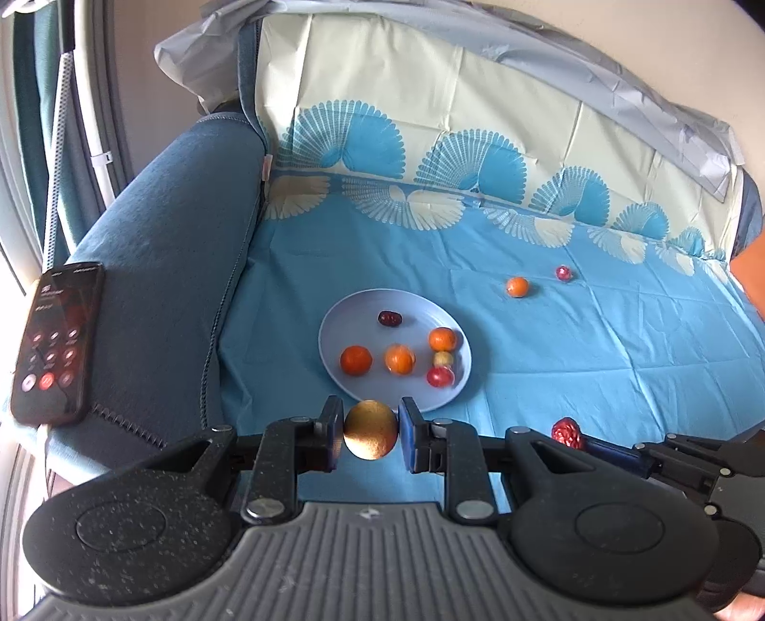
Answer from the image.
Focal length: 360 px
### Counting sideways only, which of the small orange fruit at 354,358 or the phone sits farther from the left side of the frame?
the small orange fruit

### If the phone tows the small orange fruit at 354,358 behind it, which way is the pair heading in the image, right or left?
left

